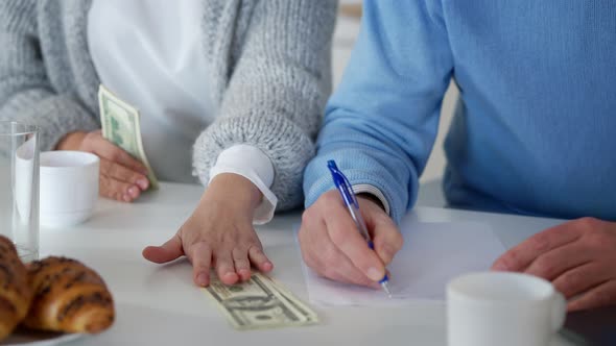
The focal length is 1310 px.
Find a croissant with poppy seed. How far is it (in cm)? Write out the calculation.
Pixel: (68, 297)
Edges: (28, 277), (113, 321)
Apparent size = sqrt((113 - 28)^2 + (321 - 277)^2) = 96 px
Physical size: about 7.5 cm
Depth = focal length * physical size / apparent size = 1310 * 7.5 / 96 = 102.3 cm
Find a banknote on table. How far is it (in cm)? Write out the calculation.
Pixel: (260, 304)
Edges: (204, 290), (317, 318)
Apparent size = sqrt((317 - 204)^2 + (318 - 290)^2) = 116 px
Physical size: about 10.3 cm
Depth = focal length * physical size / apparent size = 1310 * 10.3 / 116 = 116.3 cm
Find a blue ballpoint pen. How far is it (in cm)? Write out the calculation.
Pixel: (354, 212)
Edges: (331, 159), (391, 297)
Apparent size = sqrt((391 - 331)^2 + (297 - 159)^2) = 150 px
Physical size: about 14.1 cm
Depth = focal length * physical size / apparent size = 1310 * 14.1 / 150 = 123.1 cm
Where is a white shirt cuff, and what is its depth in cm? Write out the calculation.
Pixel: (252, 172)
Edges: (231, 147), (273, 217)
Apparent size = sqrt((273 - 231)^2 + (217 - 147)^2) = 82 px
Physical size: about 8.6 cm
Depth = focal length * physical size / apparent size = 1310 * 8.6 / 82 = 137.4 cm
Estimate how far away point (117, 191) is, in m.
1.457
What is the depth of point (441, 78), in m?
1.441
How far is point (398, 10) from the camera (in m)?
1.415
